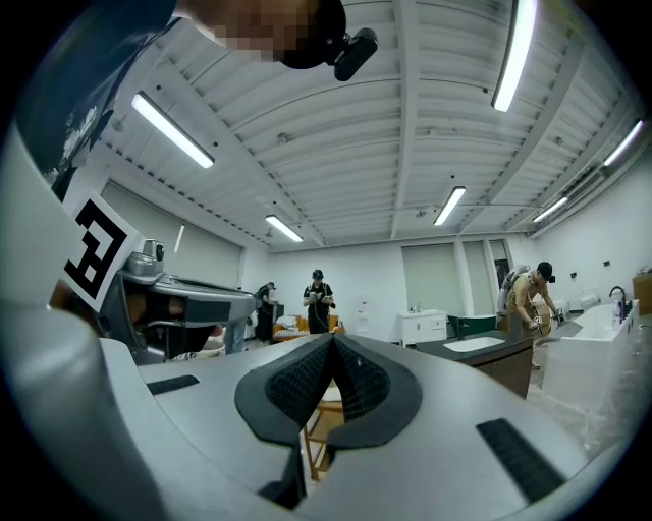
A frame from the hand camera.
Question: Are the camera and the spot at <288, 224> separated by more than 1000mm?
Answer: yes

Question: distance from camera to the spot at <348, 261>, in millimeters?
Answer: approx. 4084mm

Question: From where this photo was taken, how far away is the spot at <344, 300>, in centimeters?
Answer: approx. 384.4cm

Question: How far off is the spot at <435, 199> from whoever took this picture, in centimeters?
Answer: approx. 243.6cm

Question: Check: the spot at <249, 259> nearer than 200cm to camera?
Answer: no

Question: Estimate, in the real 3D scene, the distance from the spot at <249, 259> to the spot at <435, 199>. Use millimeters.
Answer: approx. 4626mm

